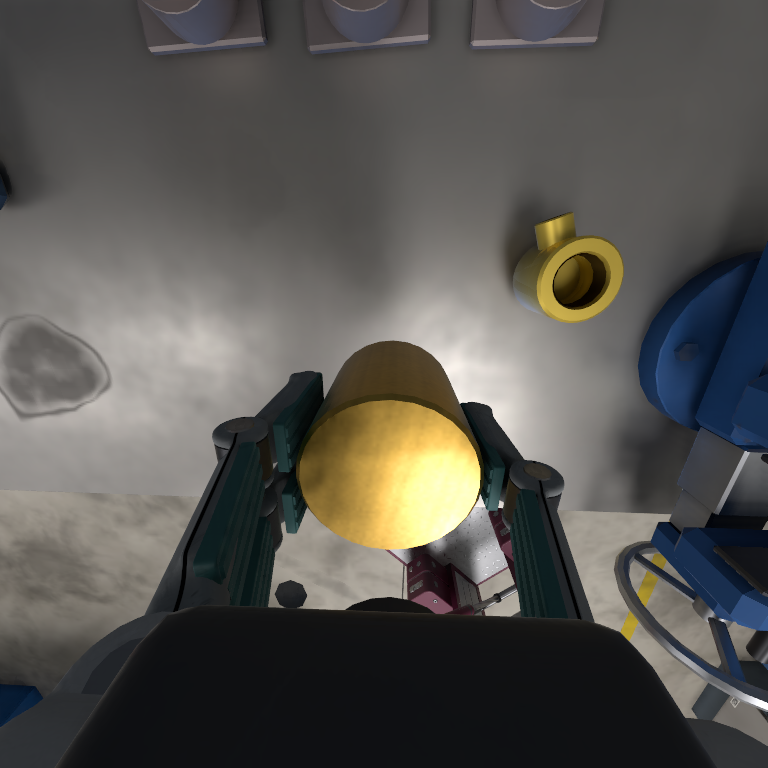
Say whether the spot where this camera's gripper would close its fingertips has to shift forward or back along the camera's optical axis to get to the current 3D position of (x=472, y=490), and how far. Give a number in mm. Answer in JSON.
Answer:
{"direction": "back", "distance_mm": 28}

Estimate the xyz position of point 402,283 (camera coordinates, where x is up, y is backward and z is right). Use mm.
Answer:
(94, -295, 17)

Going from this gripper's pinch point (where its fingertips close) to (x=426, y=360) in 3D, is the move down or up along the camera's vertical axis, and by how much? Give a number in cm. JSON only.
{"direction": "up", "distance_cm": 3.2}

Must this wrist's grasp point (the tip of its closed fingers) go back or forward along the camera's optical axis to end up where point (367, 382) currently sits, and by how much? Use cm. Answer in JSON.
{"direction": "back", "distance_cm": 2.6}

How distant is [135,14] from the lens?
23.3 cm

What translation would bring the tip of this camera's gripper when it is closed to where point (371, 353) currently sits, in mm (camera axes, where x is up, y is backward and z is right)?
(35, -8, -8)

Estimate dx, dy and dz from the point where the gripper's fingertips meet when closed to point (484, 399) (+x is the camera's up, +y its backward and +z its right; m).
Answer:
(0.005, -0.203, 0.104)

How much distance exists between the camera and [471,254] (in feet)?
0.930

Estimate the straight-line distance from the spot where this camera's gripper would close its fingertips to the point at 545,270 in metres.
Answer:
0.177

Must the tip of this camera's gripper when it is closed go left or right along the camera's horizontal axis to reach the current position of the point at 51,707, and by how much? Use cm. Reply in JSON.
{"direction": "left", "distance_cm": 3.7}

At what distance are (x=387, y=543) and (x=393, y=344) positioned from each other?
0.083 meters

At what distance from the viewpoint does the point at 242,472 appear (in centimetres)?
7.3

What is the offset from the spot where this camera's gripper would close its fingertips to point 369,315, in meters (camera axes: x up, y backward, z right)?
(0.088, -0.176, -0.017)

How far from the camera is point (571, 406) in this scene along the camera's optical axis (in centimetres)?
33.3

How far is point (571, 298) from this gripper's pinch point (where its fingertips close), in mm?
217

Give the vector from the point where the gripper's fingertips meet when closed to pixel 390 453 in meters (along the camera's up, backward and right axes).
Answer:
(0.000, 0.032, -0.001)

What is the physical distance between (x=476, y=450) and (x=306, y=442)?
5.3 centimetres

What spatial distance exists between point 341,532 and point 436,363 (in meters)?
0.082

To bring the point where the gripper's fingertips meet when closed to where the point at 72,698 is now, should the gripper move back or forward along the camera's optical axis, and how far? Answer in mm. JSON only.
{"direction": "back", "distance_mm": 97}

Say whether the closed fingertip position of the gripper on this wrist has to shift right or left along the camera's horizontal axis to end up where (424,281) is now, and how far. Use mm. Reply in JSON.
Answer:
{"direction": "right", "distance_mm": 35}
